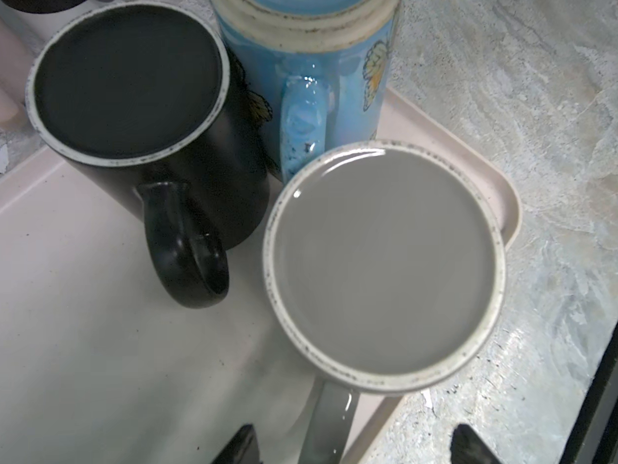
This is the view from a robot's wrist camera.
- measured distance the beige tray at pixel (x=38, y=355) to the blue mug at pixel (x=301, y=26): 0.222m
- the spot at pixel (x=132, y=201) distance to camera: 0.166m
- farther item, the beige tray at pixel (x=38, y=355) vs the blue mug at pixel (x=301, y=26): the beige tray
- depth at the spot at pixel (x=606, y=106): 0.251m
- further back: the spot at pixel (x=339, y=333) or the spot at pixel (x=179, y=75): the spot at pixel (x=179, y=75)
- the spot at pixel (x=615, y=280) camera distance: 0.203m
